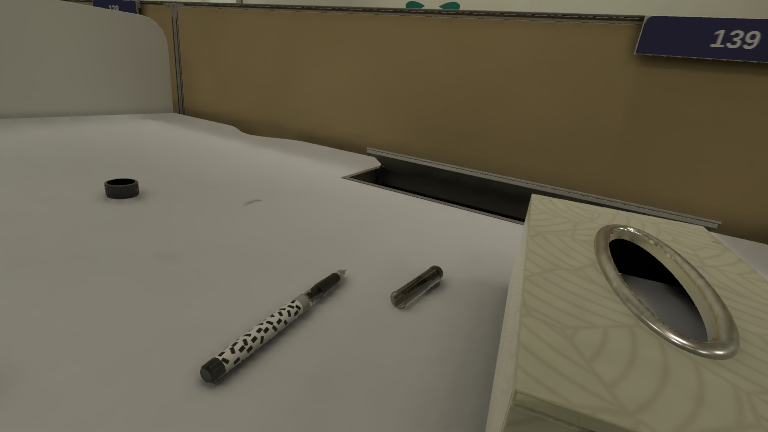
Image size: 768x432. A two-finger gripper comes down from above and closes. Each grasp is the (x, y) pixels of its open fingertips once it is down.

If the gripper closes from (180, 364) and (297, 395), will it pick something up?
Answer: No

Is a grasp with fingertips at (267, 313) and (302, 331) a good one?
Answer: Yes

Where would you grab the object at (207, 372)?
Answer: [[270, 308], [313, 326]]

